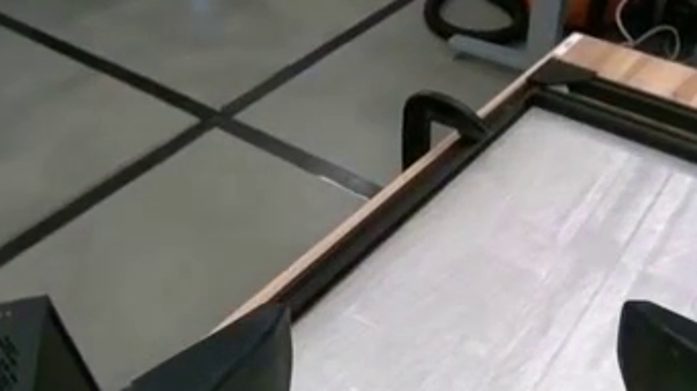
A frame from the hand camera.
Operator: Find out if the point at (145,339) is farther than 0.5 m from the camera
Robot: Yep
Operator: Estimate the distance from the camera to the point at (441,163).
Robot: About 0.63 m.
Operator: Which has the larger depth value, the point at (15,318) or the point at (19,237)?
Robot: I think the point at (19,237).
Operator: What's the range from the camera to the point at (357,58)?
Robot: I'd say 2.10 m.
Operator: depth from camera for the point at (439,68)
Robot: Around 2.04 m.
